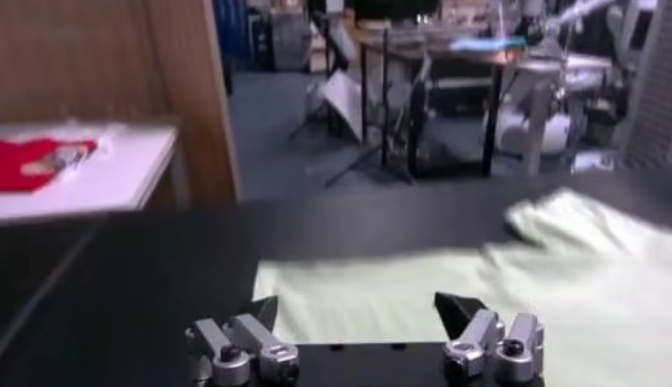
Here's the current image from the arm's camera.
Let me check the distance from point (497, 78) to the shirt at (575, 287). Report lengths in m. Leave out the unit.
2.163
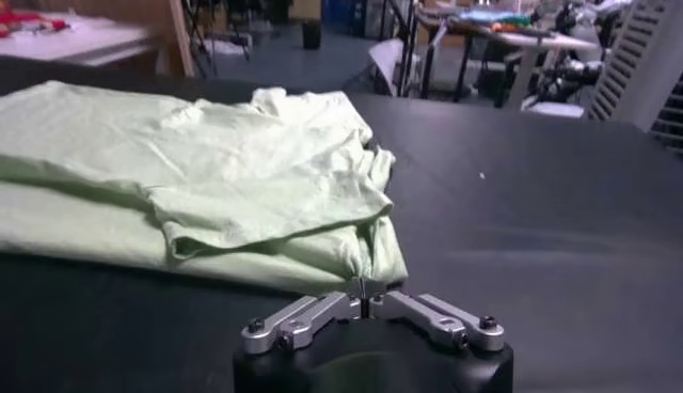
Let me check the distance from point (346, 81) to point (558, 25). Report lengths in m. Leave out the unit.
1.992
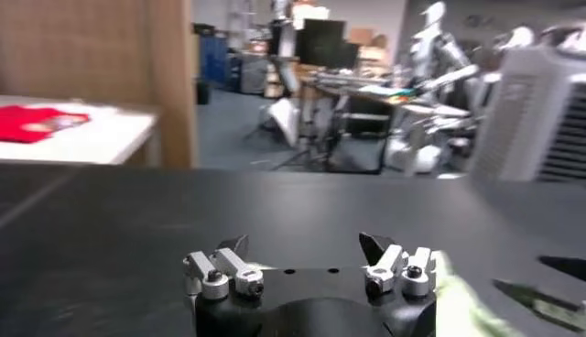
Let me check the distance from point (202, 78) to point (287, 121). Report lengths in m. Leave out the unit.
5.039
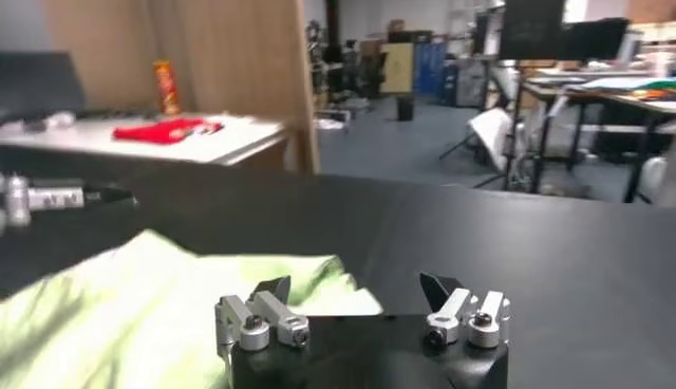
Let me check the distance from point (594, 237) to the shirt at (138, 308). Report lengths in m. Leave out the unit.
0.490
